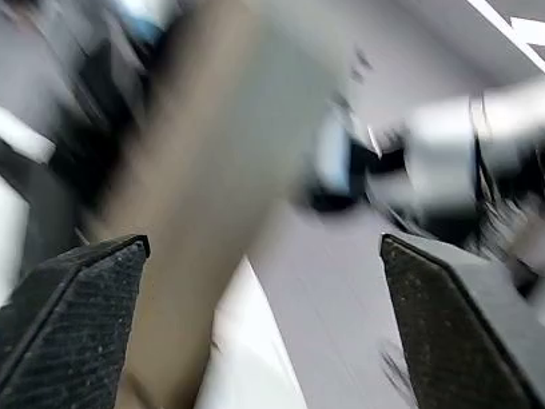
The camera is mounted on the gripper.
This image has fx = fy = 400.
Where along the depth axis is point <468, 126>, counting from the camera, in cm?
29.8

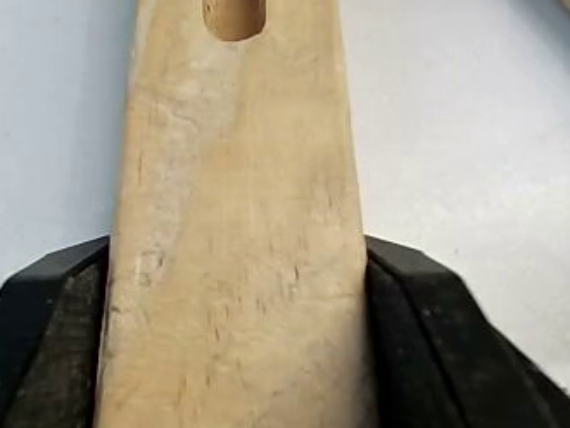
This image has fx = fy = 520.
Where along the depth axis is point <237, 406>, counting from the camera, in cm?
7.0

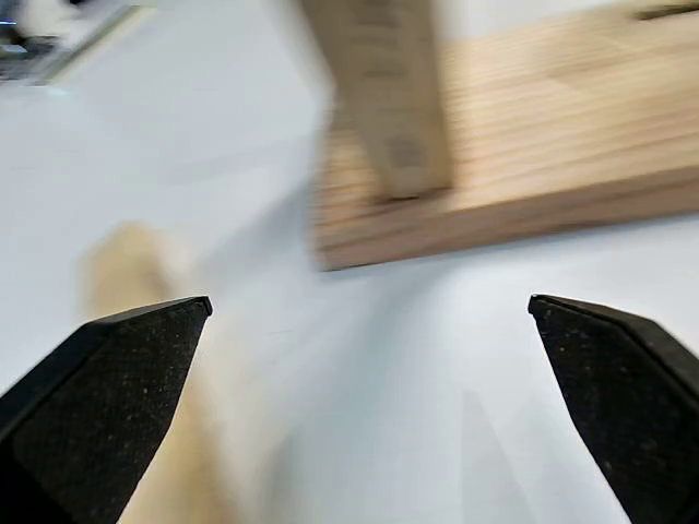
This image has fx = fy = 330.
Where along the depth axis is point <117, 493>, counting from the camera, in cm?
6.3

